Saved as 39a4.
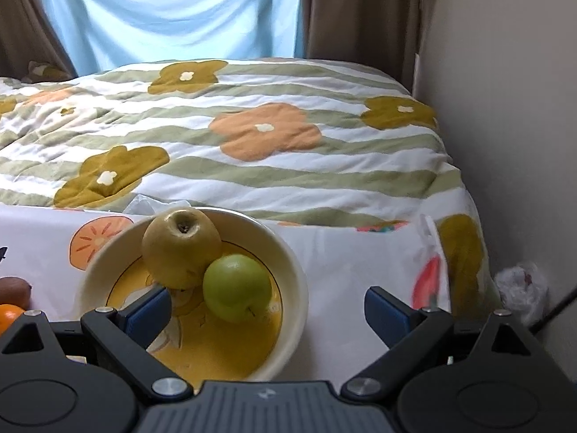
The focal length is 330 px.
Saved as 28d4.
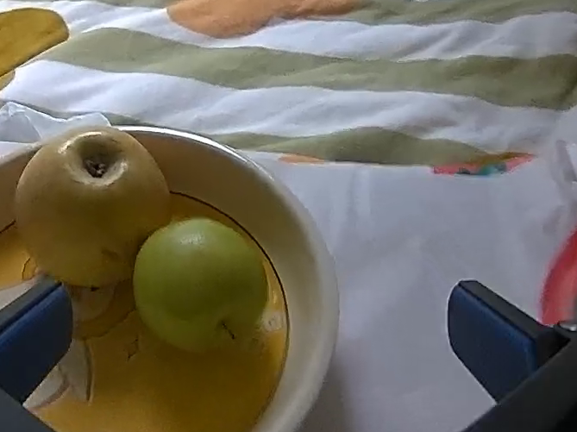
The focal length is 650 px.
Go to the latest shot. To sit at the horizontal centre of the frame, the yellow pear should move right.
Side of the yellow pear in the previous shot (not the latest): left.
